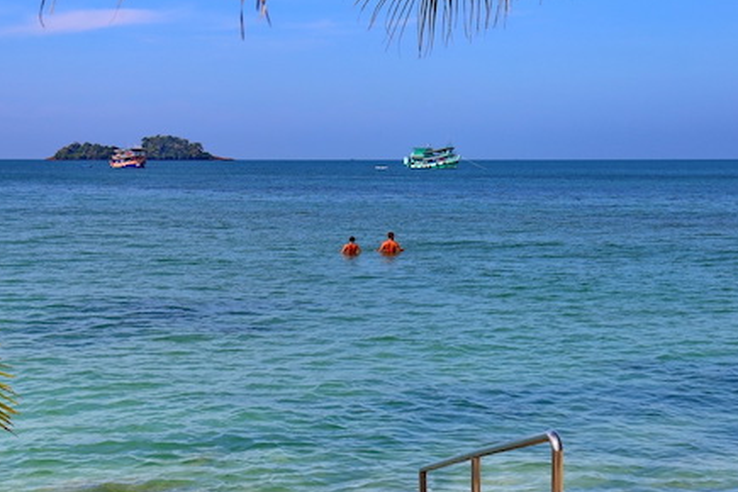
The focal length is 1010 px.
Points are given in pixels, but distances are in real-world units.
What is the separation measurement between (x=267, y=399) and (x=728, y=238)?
113 feet

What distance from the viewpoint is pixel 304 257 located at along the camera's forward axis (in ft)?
115

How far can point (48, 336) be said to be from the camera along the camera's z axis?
59.8ft

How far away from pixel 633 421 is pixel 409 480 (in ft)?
11.9

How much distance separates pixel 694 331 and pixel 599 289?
22.6 ft

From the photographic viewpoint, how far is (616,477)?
9825 mm

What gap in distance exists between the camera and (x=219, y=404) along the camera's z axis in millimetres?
13001

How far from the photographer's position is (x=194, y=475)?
32.6 ft

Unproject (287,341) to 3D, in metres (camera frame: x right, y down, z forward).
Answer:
(-1.45, 1.70, 17.96)

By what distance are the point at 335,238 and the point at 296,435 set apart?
107 feet

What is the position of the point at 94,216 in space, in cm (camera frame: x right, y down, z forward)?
(-1658, -179, 6093)

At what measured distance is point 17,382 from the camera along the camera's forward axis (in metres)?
14.2

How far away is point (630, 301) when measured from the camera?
78.6 feet

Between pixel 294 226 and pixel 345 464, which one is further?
pixel 294 226

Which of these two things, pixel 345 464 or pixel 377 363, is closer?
pixel 345 464

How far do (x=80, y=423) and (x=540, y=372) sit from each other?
6.92 meters

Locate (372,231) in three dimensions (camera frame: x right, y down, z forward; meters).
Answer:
(0.17, -0.72, 51.21)

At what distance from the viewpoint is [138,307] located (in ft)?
73.2

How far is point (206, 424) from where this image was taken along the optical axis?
1197cm

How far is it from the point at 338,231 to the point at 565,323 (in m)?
29.0

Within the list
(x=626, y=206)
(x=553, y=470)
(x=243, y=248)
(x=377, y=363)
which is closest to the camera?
(x=553, y=470)

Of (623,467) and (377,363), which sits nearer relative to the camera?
(623,467)

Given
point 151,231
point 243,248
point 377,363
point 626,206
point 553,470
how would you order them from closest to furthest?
point 553,470, point 377,363, point 243,248, point 151,231, point 626,206
